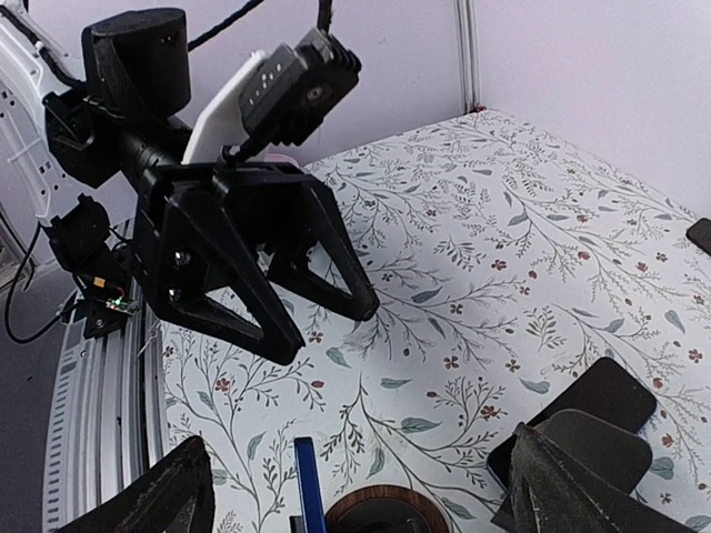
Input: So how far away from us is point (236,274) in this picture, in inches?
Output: 5.5 in
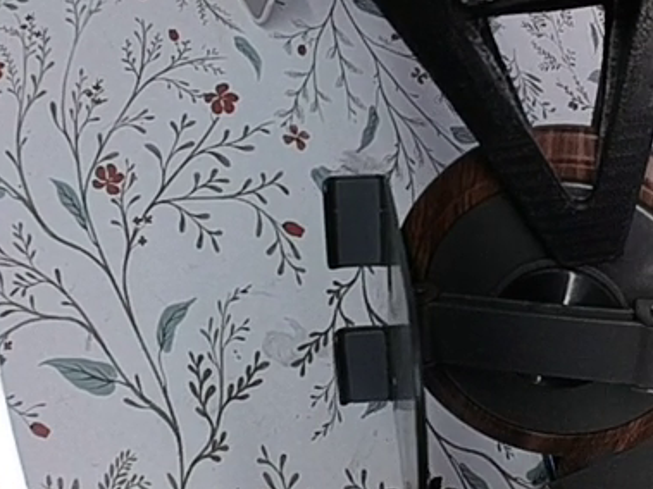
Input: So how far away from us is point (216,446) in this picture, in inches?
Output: 9.7 in
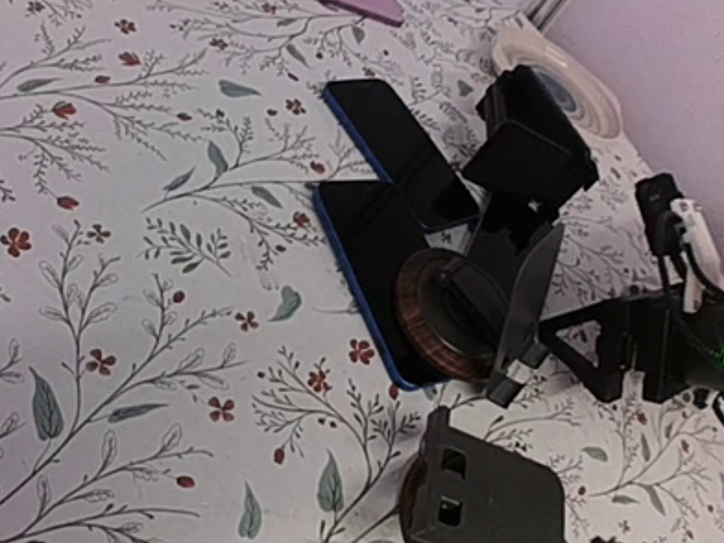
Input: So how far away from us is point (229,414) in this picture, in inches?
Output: 11.6 in
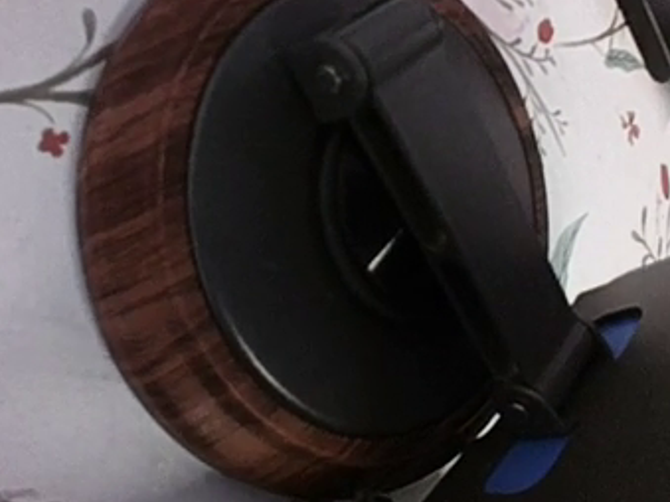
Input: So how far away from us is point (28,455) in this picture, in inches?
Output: 3.0 in
